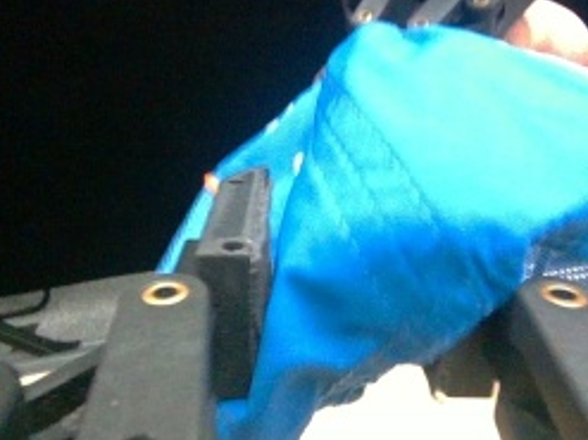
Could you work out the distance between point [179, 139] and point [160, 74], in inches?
About 7.4 in, straight-line.
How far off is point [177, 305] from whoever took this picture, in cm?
The camera is 7.3 cm from point [177, 305].
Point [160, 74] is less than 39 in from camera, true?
No.
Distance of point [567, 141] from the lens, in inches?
The depth is 3.3 in.
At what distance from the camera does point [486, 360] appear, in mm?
The depth is 87 mm.
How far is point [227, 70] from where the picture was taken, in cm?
Maybe 130.2 cm.
